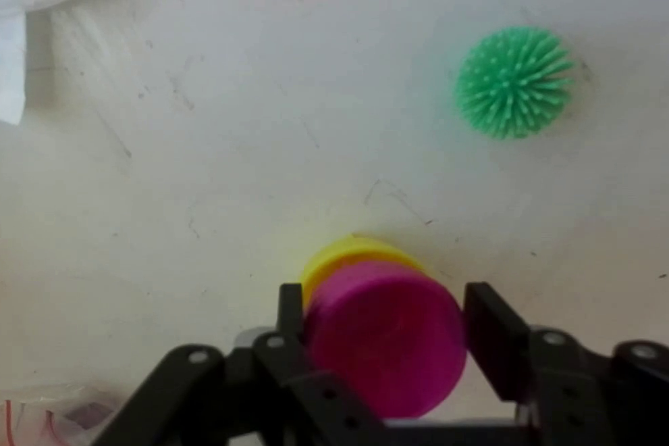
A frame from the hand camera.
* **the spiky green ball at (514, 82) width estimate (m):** 0.04
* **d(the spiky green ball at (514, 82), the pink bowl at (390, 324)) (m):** 0.10
